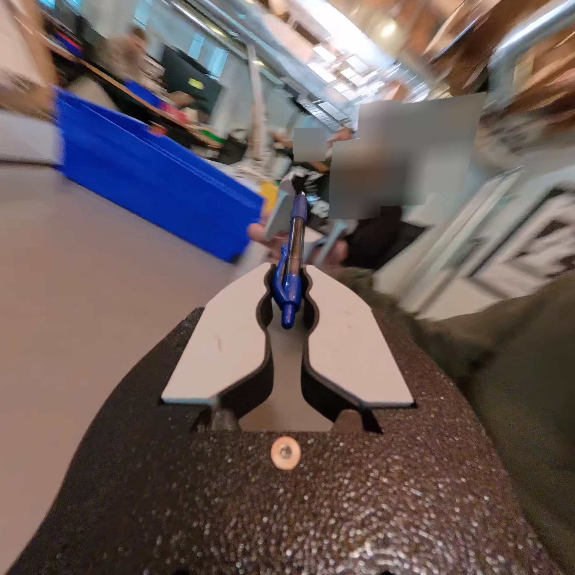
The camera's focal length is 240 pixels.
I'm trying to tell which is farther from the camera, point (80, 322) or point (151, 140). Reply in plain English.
Between point (80, 322) and point (151, 140), the greater distance from the camera belongs to point (151, 140).
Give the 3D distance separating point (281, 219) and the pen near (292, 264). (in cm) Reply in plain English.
Going straight from point (281, 219) to the pen near (292, 264) covers 11.1 cm.
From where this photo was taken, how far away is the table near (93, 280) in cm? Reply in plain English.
The table near (93, 280) is at a depth of 22.0 cm.
